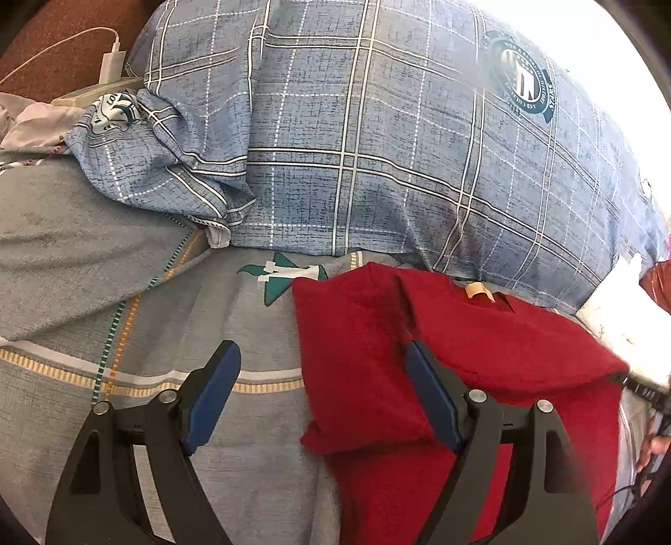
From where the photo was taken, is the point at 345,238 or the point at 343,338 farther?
the point at 345,238

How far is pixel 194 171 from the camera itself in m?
0.213

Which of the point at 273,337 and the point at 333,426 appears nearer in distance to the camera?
the point at 333,426

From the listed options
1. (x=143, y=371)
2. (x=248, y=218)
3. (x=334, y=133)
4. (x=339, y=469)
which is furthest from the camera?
(x=248, y=218)

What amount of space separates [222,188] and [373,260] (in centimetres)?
18.0

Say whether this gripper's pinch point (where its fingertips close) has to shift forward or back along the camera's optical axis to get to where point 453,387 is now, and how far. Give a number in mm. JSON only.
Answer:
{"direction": "back", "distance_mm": 56}

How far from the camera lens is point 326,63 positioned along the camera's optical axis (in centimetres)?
21.6

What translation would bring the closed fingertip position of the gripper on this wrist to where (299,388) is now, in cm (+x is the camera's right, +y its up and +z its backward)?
(-1.6, -4.3, -3.2)

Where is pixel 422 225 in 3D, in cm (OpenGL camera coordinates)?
(11.5, 5.7, -28.1)

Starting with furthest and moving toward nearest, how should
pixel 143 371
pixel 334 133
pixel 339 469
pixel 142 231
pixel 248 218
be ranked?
pixel 248 218 > pixel 334 133 > pixel 142 231 > pixel 143 371 > pixel 339 469

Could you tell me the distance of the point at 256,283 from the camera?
0.737 feet

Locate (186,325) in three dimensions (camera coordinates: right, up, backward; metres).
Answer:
(-0.110, -0.042, -0.186)

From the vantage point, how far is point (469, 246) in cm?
29.2

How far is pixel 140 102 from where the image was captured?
6.87 inches

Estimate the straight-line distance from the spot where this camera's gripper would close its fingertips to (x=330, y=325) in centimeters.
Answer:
5.0

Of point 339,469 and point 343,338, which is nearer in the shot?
point 339,469

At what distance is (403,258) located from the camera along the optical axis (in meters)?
0.304

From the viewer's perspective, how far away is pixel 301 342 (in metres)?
0.175

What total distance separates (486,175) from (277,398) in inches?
12.66

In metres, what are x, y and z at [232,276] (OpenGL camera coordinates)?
(-0.088, -0.002, -0.241)

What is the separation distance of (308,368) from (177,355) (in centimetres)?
10.0

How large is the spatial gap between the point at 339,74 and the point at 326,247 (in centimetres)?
20.2

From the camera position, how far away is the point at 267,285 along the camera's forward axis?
0.224 metres

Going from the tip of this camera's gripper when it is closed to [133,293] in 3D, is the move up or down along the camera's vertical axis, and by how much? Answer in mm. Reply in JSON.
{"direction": "up", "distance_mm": 22}

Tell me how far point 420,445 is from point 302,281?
0.157 m

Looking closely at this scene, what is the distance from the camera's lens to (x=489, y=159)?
0.247 meters

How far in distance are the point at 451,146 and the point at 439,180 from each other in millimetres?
46
